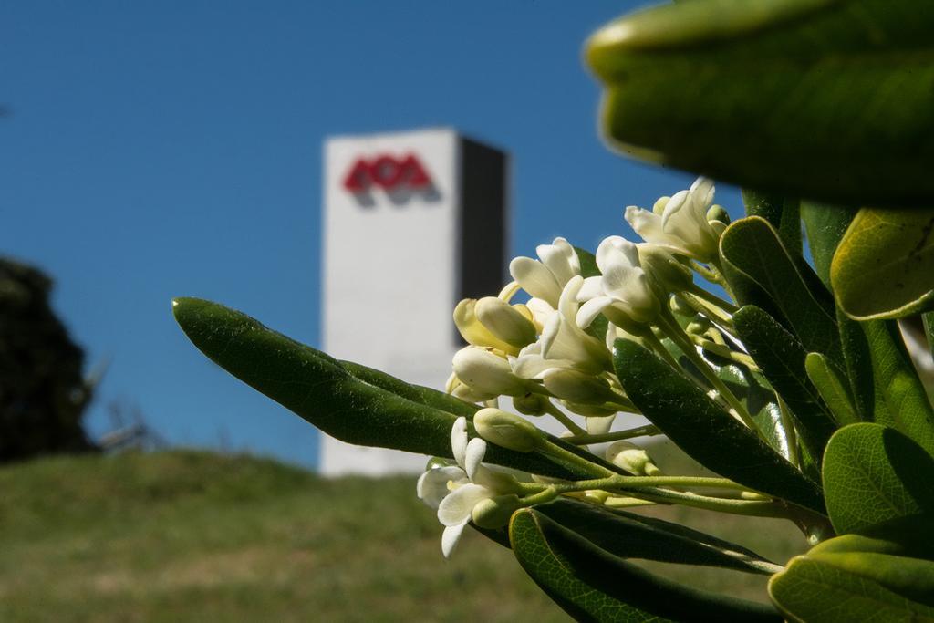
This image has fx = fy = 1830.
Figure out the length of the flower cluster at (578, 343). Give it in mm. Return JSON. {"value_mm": 66}
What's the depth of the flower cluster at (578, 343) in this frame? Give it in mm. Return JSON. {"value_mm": 276}
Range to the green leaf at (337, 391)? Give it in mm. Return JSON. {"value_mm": 273}
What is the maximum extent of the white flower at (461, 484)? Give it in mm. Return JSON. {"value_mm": 20}
